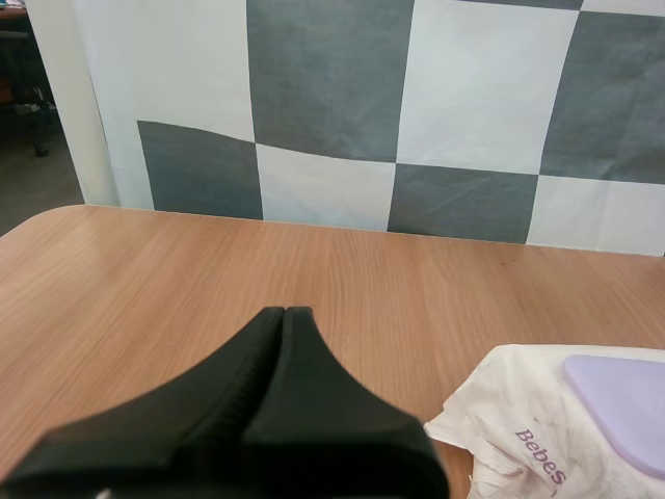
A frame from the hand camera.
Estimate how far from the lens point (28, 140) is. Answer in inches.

95.8 inches

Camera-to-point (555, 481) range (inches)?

7.5 inches

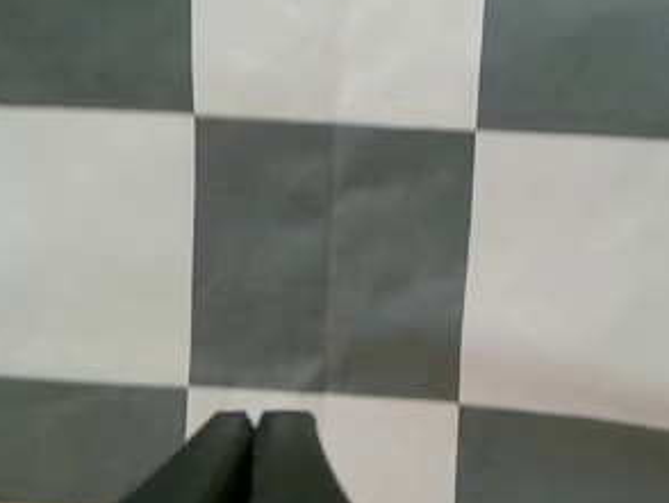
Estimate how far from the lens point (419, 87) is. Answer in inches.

18.3 inches

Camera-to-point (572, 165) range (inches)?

18.0 inches

